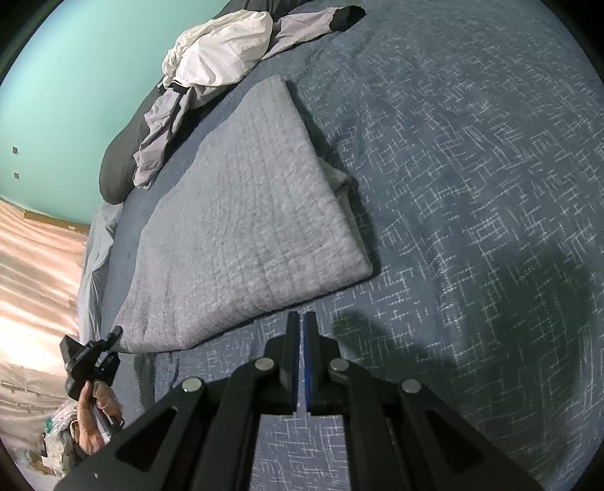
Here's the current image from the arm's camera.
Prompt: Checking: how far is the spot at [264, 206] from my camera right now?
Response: Around 7.0 inches.

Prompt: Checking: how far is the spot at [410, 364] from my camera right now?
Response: Around 4.0 inches.

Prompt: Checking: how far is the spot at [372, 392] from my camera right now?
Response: Around 2.5 inches.

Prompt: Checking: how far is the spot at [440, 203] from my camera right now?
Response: Around 4.5 inches.

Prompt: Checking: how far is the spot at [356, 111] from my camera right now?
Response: Around 6.9 inches.

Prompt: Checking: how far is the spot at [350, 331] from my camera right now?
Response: Around 5.1 inches.

